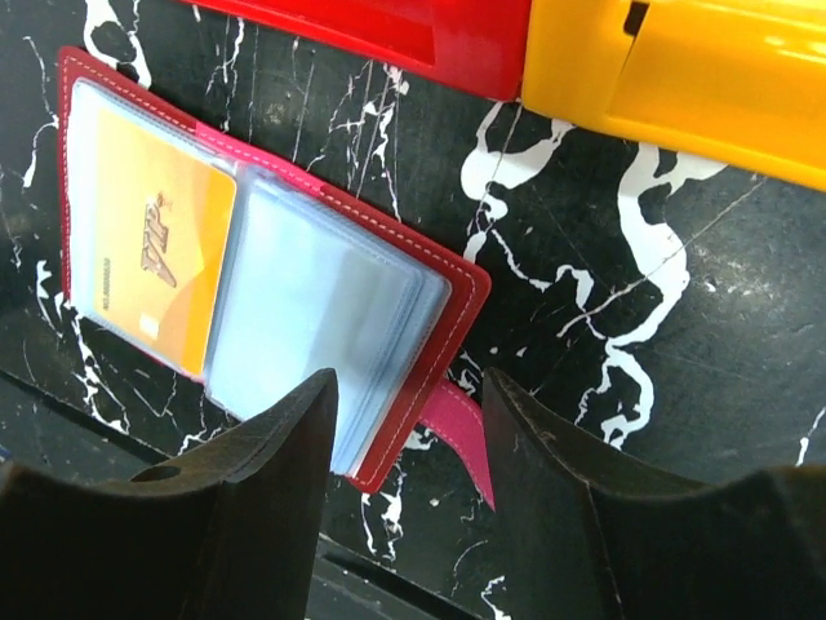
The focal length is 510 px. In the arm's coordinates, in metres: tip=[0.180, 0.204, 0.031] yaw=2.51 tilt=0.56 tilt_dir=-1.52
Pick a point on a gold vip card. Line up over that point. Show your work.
Gold vip card: at (164, 203)
Where the gripper would land: (422, 363)
Error right in the image ≈ -0.088 m
Error up in the image ≈ 0.044 m
Image right, in the arm's axes = (cos(yaw), sin(yaw)) = (cos(2.51), sin(2.51)) = (-0.807, 0.590)
Image up, in the arm's axes = (-sin(yaw), cos(yaw)) = (-0.590, -0.807)
Move = error right × image right + error up × image up = -0.088 × (-0.807, 0.590) + 0.044 × (-0.590, -0.807) = (0.045, -0.087) m
Goal = tip + move = (0.180, 0.204) + (0.045, -0.087) = (0.225, 0.117) m
Length of the move = √(0.045² + (-0.087)²) = 0.098 m
Lined up to begin with (within 0.02 m)? 0.098 ≥ 0.02, so no
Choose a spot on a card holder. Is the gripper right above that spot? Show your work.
Card holder: at (248, 274)
Where the gripper would land: (422, 363)
Error right in the image ≈ -0.059 m
Error up in the image ≈ 0.024 m
Image right, in the arm's axes = (cos(yaw), sin(yaw)) = (cos(2.51), sin(2.51)) = (-0.807, 0.590)
Image up, in the arm's axes = (-sin(yaw), cos(yaw)) = (-0.590, -0.807)
Move = error right × image right + error up × image up = -0.059 × (-0.807, 0.590) + 0.024 × (-0.590, -0.807) = (0.033, -0.054) m
Goal = tip + move = (0.180, 0.204) + (0.033, -0.054) = (0.213, 0.150) m
Length of the move = √(0.033² + (-0.054)²) = 0.063 m
Lined up (within 0.02 m)? 0.063 ≥ 0.02, so no
